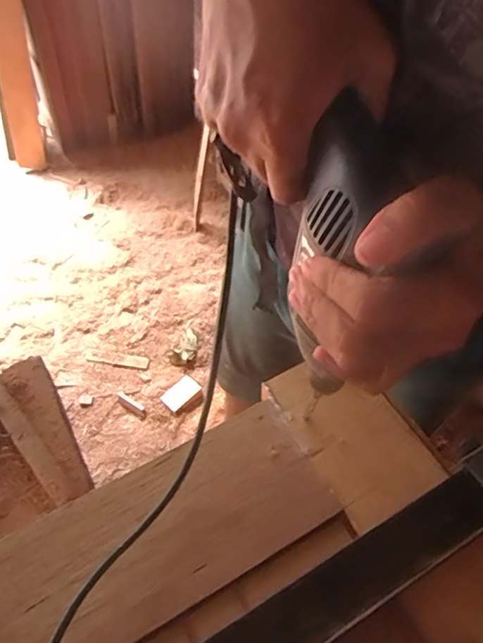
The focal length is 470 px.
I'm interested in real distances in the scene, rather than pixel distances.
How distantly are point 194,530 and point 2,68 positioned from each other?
163.2 centimetres

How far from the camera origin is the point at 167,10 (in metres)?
1.560

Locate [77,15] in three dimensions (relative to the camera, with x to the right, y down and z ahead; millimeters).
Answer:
(-568, -1057, 1634)

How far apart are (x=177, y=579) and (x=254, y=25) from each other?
40.3cm

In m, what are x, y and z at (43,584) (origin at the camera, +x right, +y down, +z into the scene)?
(-0.166, 0.220, 0.396)

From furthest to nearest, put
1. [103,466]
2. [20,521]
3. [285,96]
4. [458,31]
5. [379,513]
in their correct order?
[103,466], [20,521], [379,513], [285,96], [458,31]

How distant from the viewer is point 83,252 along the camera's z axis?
1598mm

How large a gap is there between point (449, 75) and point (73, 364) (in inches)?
51.39

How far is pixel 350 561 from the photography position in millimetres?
412

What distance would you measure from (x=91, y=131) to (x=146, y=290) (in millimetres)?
873

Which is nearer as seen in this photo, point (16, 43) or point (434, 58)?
point (434, 58)

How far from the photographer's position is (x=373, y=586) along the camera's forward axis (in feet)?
1.304

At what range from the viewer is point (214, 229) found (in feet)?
5.439

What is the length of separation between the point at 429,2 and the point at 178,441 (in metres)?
1.119

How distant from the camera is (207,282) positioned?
157.6 cm

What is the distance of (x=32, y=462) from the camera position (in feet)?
1.631

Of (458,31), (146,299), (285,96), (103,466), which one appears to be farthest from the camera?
(146,299)

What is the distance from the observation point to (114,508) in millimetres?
431

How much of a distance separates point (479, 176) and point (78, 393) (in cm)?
122.6

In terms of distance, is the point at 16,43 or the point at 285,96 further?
the point at 16,43

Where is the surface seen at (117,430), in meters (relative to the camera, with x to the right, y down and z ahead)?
(-0.322, 0.285, 1.232)

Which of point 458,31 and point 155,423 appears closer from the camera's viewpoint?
point 458,31

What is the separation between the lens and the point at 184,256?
162.3 cm
